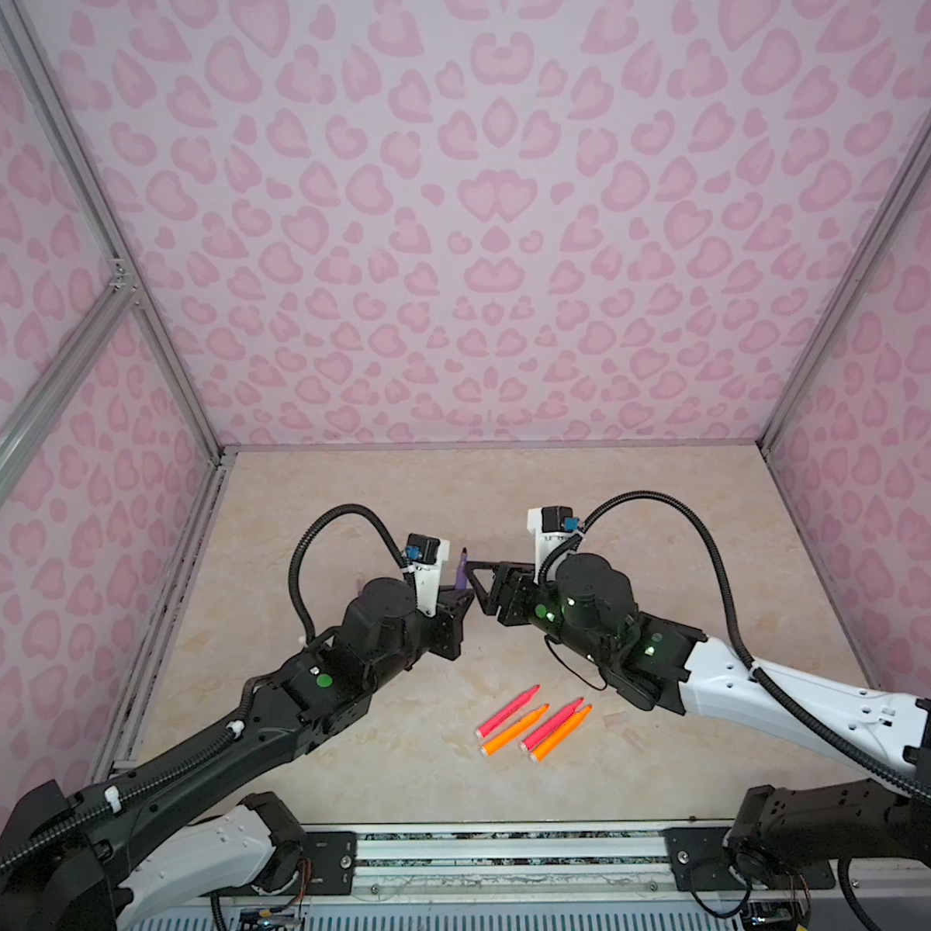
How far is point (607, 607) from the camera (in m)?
0.55
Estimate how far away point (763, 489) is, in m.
1.16
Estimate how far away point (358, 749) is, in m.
0.85
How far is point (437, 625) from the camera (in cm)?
68.0
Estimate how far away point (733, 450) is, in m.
1.24
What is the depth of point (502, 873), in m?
0.74
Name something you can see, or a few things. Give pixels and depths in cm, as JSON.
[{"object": "aluminium base rail", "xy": [434, 879], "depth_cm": 73.9}]
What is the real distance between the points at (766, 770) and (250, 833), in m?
0.69
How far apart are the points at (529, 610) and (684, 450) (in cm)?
72.4
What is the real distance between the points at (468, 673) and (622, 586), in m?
0.43
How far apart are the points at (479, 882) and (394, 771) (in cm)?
17.9
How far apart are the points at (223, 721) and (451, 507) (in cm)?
67.8
